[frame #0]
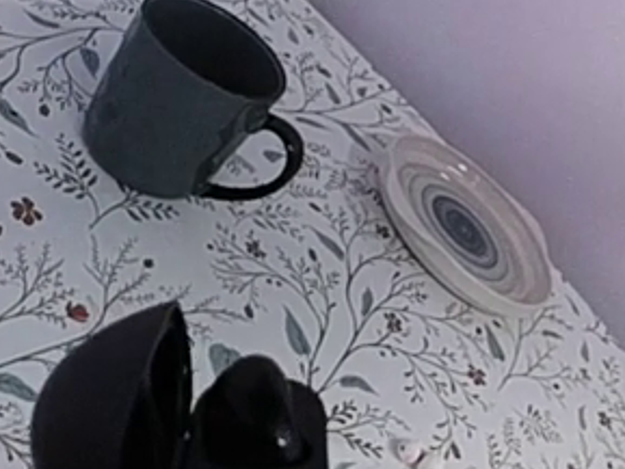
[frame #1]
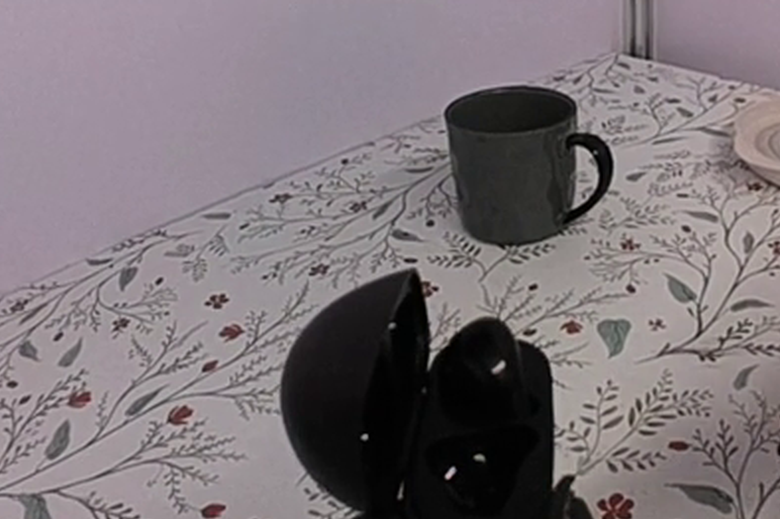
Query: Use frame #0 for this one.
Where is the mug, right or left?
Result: Left
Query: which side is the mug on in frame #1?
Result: Right
